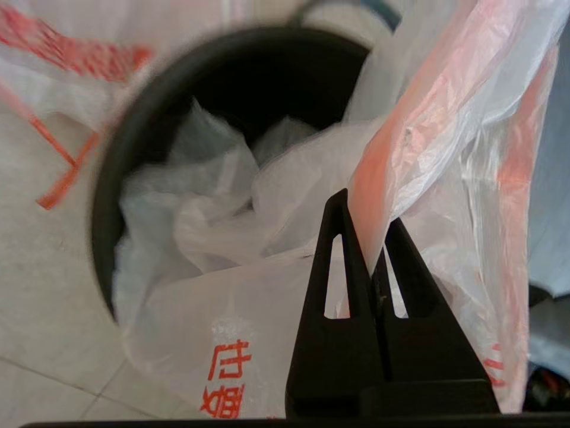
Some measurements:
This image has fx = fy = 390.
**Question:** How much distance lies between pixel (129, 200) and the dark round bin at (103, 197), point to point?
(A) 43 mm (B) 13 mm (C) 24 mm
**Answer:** (B) 13 mm

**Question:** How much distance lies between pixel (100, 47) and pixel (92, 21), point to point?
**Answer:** 21 mm

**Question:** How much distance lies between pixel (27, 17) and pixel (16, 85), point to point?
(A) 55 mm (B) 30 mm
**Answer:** (A) 55 mm

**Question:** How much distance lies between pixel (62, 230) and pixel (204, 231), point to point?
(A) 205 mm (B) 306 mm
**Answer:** (B) 306 mm

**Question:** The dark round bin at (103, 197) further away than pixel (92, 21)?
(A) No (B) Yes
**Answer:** (A) No

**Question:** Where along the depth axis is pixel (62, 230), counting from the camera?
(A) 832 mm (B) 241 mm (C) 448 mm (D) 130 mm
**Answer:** (C) 448 mm

